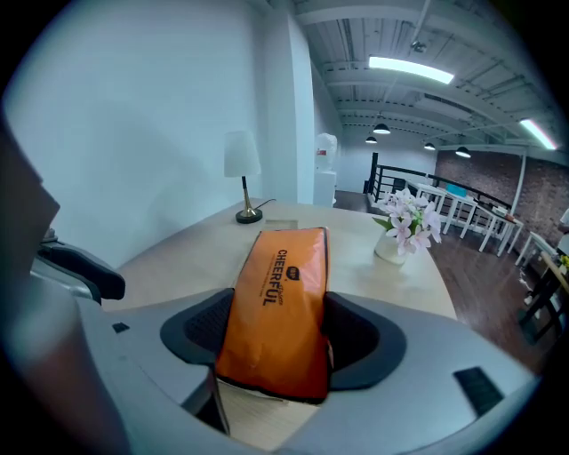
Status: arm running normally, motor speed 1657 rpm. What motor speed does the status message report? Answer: The reported motor speed is 1657 rpm.
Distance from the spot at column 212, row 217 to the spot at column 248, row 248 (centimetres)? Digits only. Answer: 38.4
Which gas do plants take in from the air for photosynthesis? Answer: Plants take in carbon dioxide for photosynthesis.
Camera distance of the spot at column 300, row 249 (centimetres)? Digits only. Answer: 12.3
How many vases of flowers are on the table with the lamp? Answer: There is one vase of flowers on the table.
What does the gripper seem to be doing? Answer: It seems to be gripping or picking up a package from a table.
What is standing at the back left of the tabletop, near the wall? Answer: It is a table lamp with a white shade.
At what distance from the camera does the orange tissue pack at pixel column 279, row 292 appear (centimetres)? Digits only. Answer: 9.7
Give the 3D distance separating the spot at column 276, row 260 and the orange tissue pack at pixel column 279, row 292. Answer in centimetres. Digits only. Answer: 2.9
